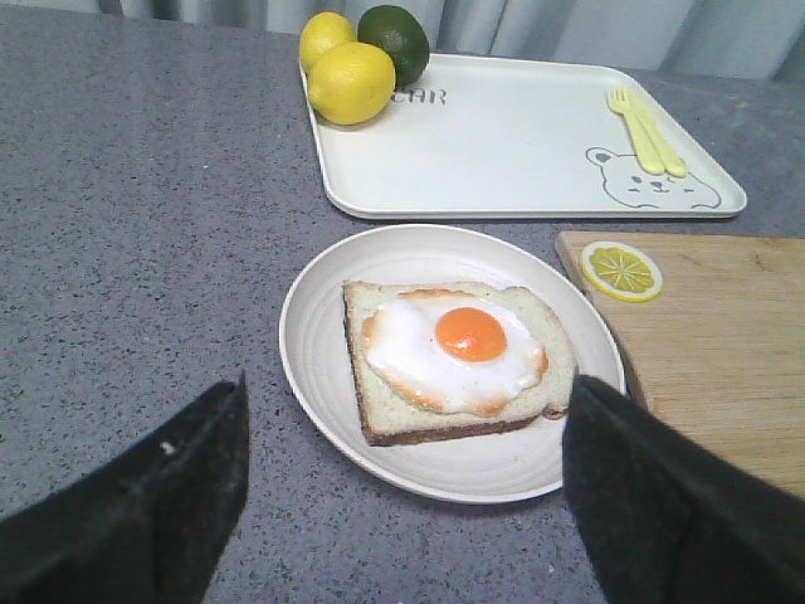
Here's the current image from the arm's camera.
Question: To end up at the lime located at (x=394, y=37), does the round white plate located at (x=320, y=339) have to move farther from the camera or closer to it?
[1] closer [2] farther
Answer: 2

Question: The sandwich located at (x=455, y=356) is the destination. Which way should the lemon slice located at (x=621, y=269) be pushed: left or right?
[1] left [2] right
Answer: 1

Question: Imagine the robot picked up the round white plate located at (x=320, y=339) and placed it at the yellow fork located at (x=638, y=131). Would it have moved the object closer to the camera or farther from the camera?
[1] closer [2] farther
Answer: 2

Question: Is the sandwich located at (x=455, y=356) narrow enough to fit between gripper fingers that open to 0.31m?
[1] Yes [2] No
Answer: 1

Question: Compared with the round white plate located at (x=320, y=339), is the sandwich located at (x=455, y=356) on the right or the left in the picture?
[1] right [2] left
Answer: 1

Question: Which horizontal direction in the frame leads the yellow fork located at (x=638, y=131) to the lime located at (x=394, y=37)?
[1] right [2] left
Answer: 2

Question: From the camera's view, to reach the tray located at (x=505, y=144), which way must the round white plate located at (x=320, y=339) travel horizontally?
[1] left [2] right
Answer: 2

